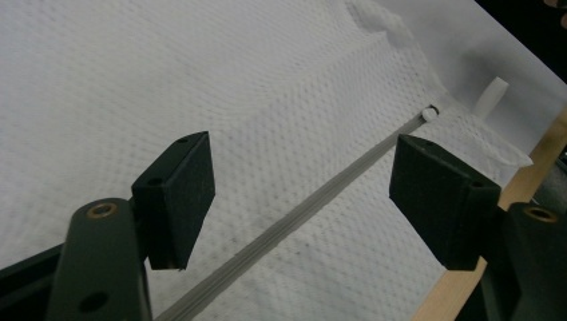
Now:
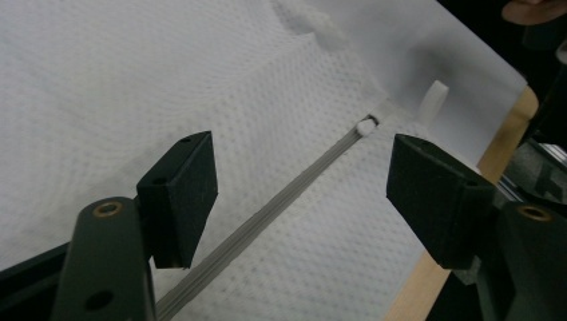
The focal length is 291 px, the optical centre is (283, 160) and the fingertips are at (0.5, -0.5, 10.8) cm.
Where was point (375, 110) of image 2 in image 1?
[436, 102]
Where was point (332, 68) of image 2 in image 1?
[399, 63]
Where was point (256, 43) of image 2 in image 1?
[334, 37]
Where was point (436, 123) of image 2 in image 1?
[492, 116]
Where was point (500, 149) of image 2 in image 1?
[544, 152]
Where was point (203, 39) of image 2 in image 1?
[291, 31]
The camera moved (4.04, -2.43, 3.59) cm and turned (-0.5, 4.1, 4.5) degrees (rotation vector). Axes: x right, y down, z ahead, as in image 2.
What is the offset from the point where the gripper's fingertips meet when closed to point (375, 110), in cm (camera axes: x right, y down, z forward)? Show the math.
In image 1: (436, 102)
Lens distortion: small
Corrected for the turn = (436, 102) rotated by (0.5, -4.1, -4.5) degrees = (406, 91)
Shift in x = 406 - 375 = 31 px
Pixels from centre = 406 - 283 = 123 px
Depth = (focal length · move right - pixels from centre · move ahead) / shift = (291 · 4.04 - 123 · 3.59) / 31 = (1175.64 - 441.57) / 31 = 734.07 / 31 = 23.7 cm
Right of the camera = (x - centre x) · depth / focal length = (375 - 283) · 23.7 / 291 = 7.5 cm
Down from the camera = (y - centre y) · depth / focal length = (110 - 160) · 23.7 / 291 = -4.1 cm
From the fingertips = (right, down, depth) - fingertips = (7.5, -4.1, 23.7) - (0.5, -0.5, 10.8) = (7.0, -3.6, 12.9) cm
Is that point where the fingertips would close? no
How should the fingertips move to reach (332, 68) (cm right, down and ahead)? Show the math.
In image 1: (399, 63)
Lens distortion: small
Corrected for the turn = (399, 63) rotated by (0.5, -4.1, -4.5) degrees = (368, 55)
Shift in x = 368 - 332 = 36 px
Pixels from centre = 368 - 283 = 85 px
Depth = (focal length · move right - pixels from centre · move ahead) / shift = (291 · 4.04 - 85 · 3.59) / 36 = (1175.64 - 305.15) / 36 = 870.49 / 36 = 24.2 cm
Right of the camera = (x - centre x) · depth / focal length = (332 - 283) · 24.2 / 291 = 4.1 cm
Down from the camera = (y - centre y) · depth / focal length = (68 - 160) · 24.2 / 291 = -7.7 cm
From the fingertips = (right, down, depth) - fingertips = (4.1, -7.7, 24.2) - (0.5, -0.5, 10.8) = (3.6, -7.2, 13.4) cm
Is that point where the fingertips would close? no
